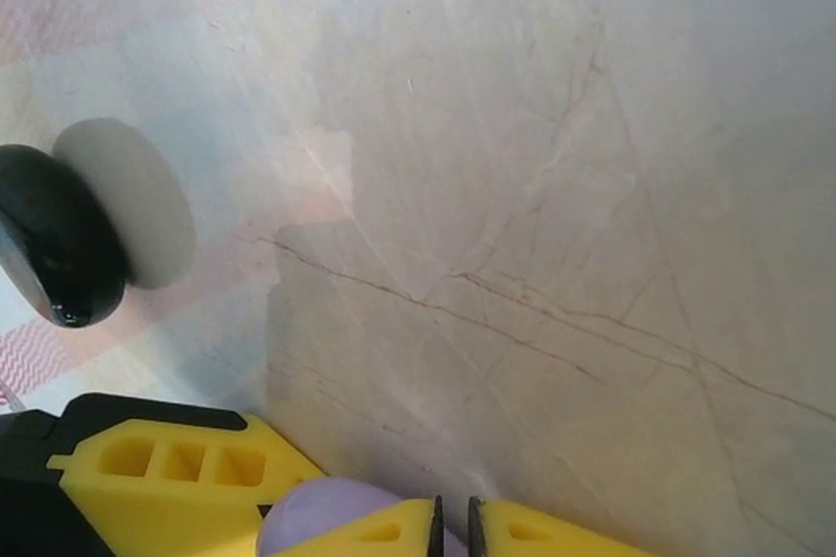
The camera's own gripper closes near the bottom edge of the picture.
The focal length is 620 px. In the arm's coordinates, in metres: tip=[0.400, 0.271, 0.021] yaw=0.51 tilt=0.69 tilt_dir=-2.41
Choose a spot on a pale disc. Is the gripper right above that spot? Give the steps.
Pale disc: pixel (138, 203)
Where the gripper would land: (488, 493)
Offset right in the image ≈ -0.096 m
Offset up in the image ≈ 0.024 m
Image right, in the arm's axes = (cos(yaw), sin(yaw)) = (cos(0.51), sin(0.51)) = (0.873, 0.488)
Image up, in the arm's axes = (-sin(yaw), cos(yaw)) = (-0.488, 0.873)
Move = offset right × image right + offset up × image up = -0.096 × (0.873, 0.488) + 0.024 × (-0.488, 0.873) = (-0.096, -0.026) m
New position = tip + move = (0.400, 0.271) + (-0.096, -0.026) = (0.304, 0.245) m
Distance to move = √((-0.096)² + (-0.026)²) = 0.099 m
Lined up (within 0.02 m)? 0.099 ≥ 0.02, so no
